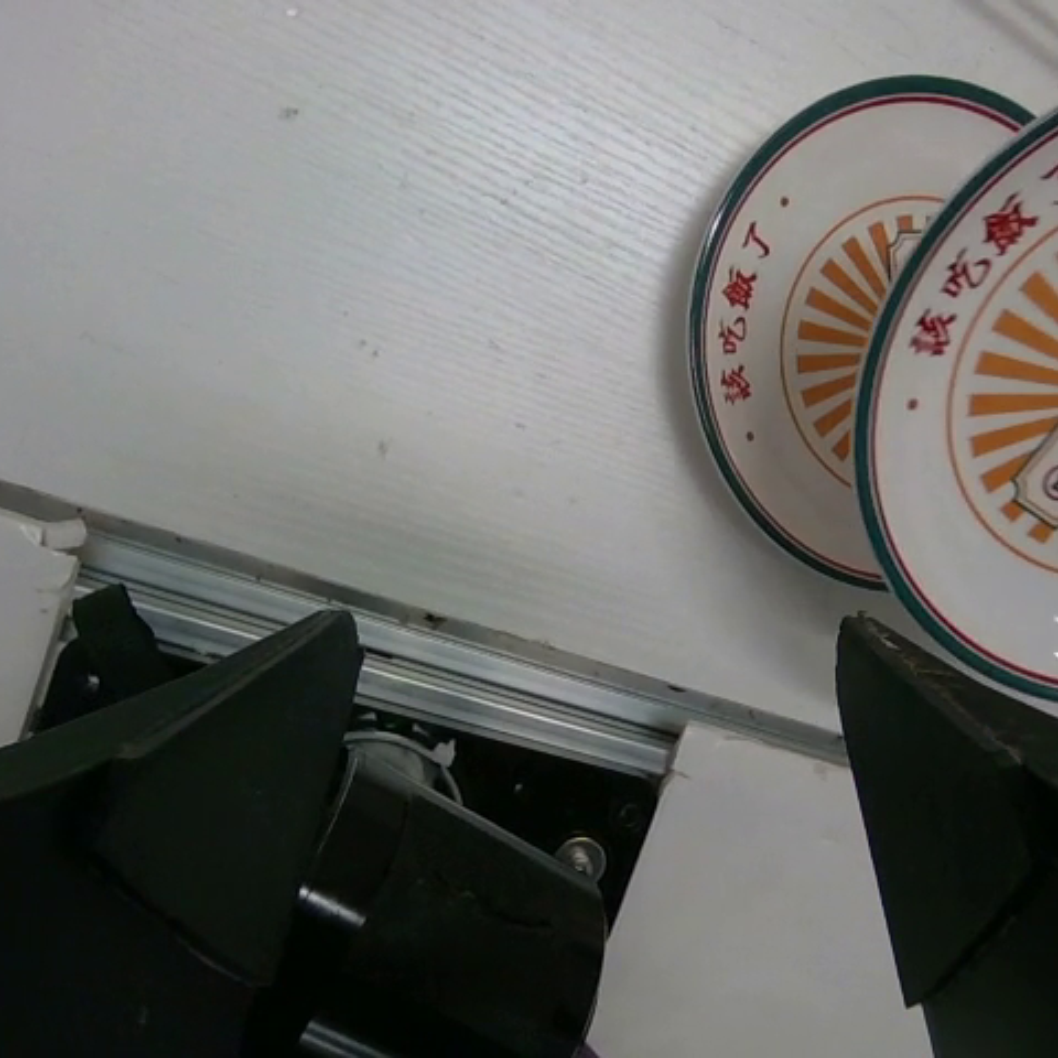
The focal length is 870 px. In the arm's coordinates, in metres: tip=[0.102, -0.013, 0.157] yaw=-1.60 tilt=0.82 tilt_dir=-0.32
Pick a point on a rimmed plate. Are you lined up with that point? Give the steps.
Rimmed plate: at (818, 221)
Spot straight below the gripper: (479, 541)
Error right in the picture ≈ 0.120 m
Error up in the picture ≈ 0.111 m
Picture right, in the arm's axes = (cos(yaw), sin(yaw)) = (cos(-1.60), sin(-1.60)) = (-0.029, -1.000)
Picture up, in the arm's axes = (-sin(yaw), cos(yaw)) = (1.000, -0.029)
Move = error right * picture right + error up * picture up = 0.120 * (-0.029, -1.000) + 0.111 * (1.000, -0.029) = (0.108, -0.123) m
Goal = tip + move = (0.102, -0.013) + (0.108, -0.123) = (0.210, -0.136) m
Distance to move = sqrt(0.108^2 + (-0.123)^2) = 0.164 m
Lined up (within 0.02 m)? 0.164 >= 0.02, so no
